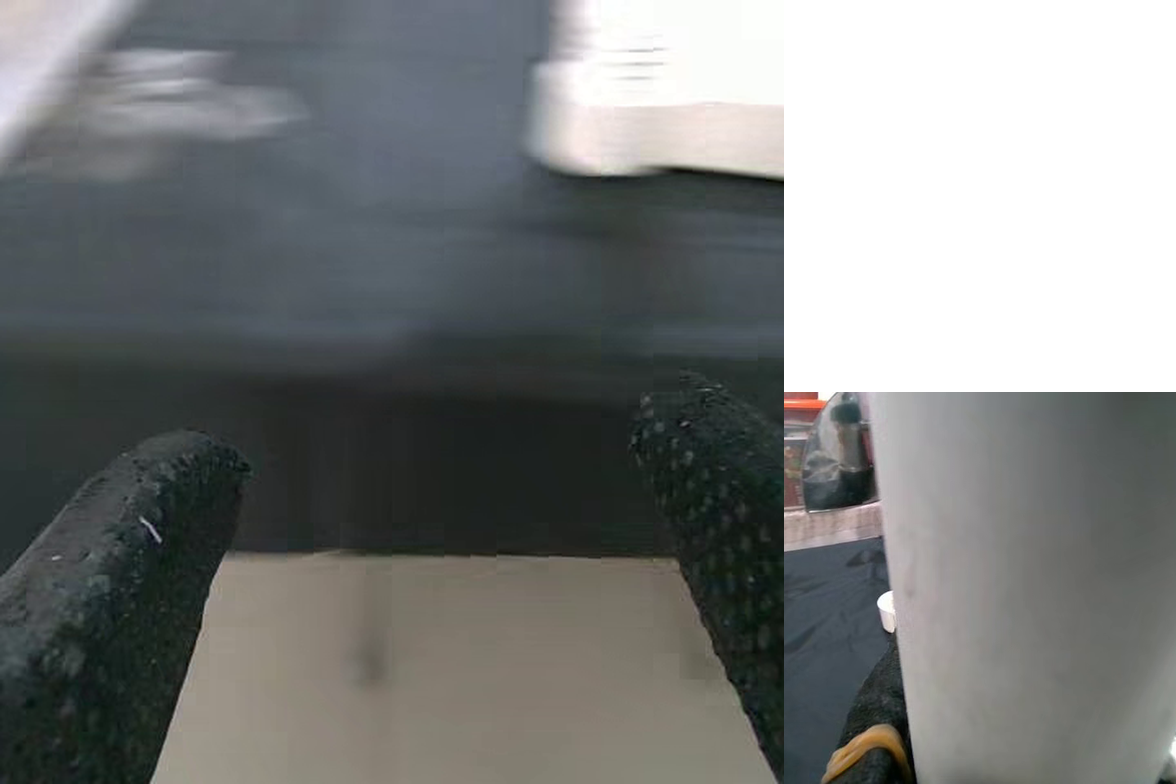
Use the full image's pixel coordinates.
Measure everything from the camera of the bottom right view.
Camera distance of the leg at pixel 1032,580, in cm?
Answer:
About 4.4 cm
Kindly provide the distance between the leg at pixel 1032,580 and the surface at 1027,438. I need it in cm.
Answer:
About 1.7 cm
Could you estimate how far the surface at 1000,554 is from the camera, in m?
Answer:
About 0.044 m
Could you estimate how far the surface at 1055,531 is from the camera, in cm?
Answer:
About 4.1 cm
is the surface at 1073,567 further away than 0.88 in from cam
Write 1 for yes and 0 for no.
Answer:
1
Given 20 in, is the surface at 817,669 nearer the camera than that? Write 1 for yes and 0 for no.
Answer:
1
